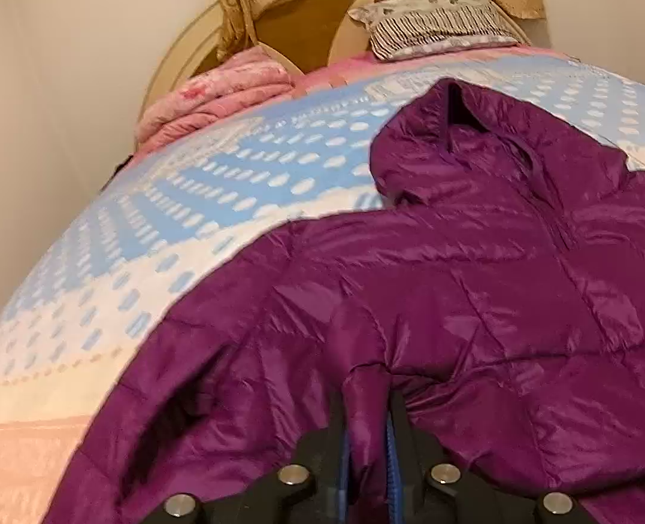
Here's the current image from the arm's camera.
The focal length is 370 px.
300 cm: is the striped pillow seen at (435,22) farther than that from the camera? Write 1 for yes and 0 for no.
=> 0
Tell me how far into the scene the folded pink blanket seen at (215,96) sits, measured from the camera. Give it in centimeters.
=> 112.9
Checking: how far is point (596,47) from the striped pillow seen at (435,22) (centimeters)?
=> 89.8
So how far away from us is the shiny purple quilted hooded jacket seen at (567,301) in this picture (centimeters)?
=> 16.1
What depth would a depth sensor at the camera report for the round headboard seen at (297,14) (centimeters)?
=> 131.7
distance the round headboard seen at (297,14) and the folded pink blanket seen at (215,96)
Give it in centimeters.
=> 58.2
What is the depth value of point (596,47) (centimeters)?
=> 119.9
